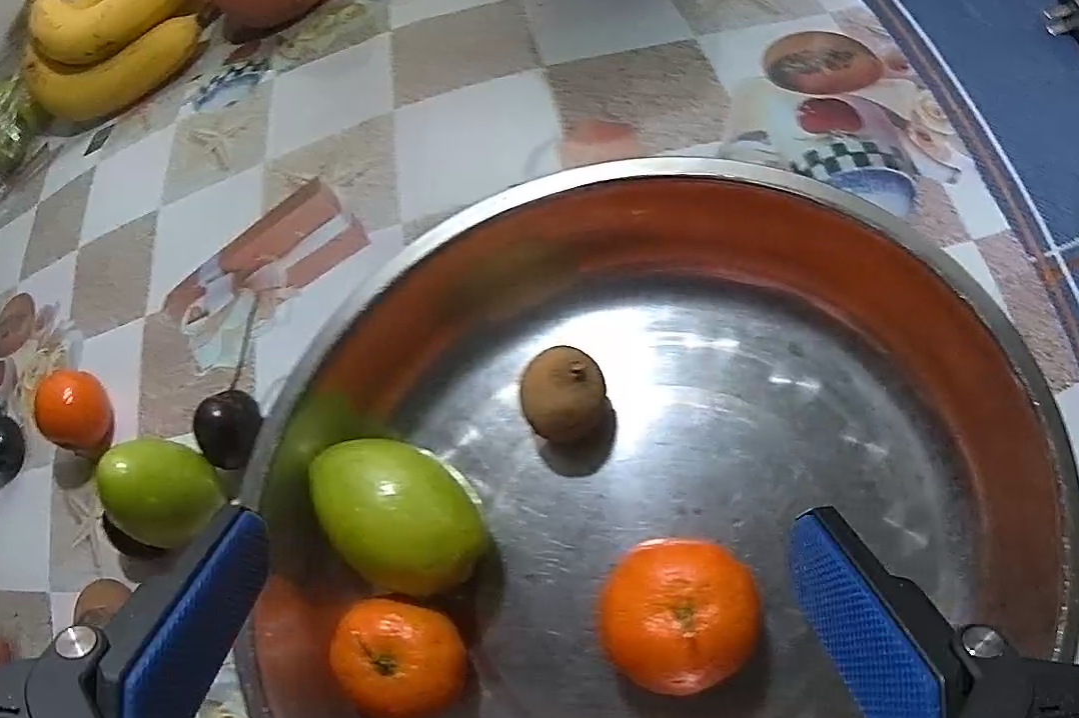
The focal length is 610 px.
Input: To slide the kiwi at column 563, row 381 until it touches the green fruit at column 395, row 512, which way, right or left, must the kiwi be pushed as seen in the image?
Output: left
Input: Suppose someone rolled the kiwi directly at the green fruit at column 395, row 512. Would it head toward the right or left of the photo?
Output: left
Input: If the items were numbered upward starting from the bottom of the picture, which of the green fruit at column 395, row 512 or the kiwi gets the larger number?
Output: the kiwi
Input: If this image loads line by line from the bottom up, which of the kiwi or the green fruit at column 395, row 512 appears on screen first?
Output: the green fruit
